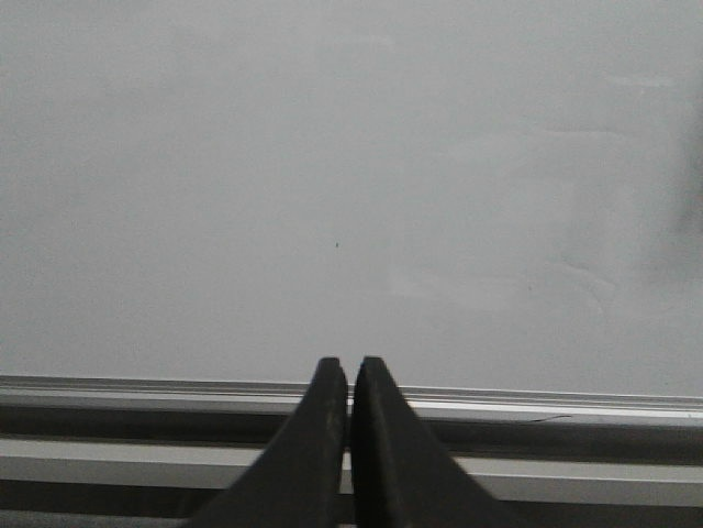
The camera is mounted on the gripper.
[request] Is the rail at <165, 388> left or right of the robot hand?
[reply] left
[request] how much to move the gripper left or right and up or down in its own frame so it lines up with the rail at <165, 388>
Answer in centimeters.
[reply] left by 10.5, then down by 11.8
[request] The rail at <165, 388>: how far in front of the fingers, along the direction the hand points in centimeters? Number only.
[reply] 16.9
